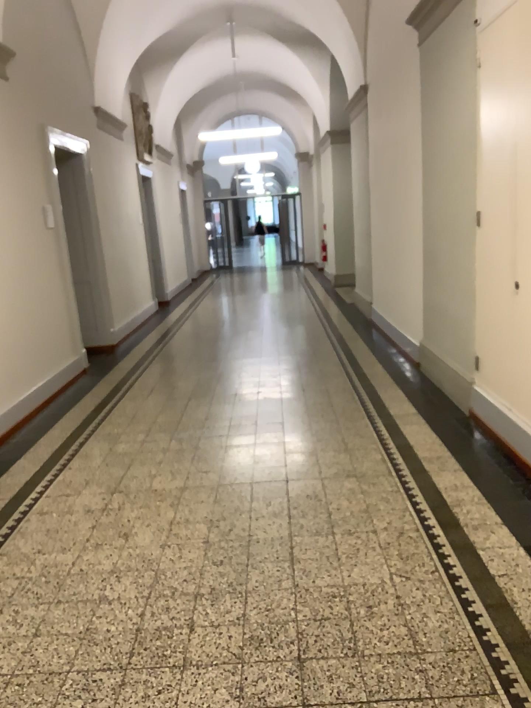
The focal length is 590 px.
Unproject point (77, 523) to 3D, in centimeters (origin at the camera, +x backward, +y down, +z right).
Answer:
(-307, 89, -98)

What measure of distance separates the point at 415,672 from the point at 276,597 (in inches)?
24.4

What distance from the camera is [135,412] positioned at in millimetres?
4836

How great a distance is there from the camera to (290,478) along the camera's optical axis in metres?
3.44

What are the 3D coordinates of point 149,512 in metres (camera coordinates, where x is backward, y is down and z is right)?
(-3.15, 0.85, -0.62)

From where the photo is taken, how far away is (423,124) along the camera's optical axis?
189 inches

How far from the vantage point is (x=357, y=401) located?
4.73 m

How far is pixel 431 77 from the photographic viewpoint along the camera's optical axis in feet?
14.7

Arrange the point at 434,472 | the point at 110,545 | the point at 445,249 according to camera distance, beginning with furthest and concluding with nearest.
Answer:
the point at 445,249 > the point at 434,472 > the point at 110,545

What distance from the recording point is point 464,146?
402 centimetres

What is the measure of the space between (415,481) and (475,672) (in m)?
1.41

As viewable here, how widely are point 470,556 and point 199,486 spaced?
1529mm

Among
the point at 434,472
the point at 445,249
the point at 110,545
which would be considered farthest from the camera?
the point at 445,249

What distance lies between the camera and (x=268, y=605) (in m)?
2.33

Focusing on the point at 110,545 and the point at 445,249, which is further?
the point at 445,249

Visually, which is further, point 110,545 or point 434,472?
point 434,472

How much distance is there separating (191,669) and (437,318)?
363 centimetres

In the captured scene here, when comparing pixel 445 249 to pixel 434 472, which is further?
pixel 445 249

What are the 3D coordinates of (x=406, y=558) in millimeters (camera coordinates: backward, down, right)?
(-2568, 897, 607)

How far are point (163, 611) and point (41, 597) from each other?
55 centimetres

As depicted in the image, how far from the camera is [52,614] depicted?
2.37 meters

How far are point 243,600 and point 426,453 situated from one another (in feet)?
5.57

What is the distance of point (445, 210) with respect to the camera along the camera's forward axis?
4527 millimetres
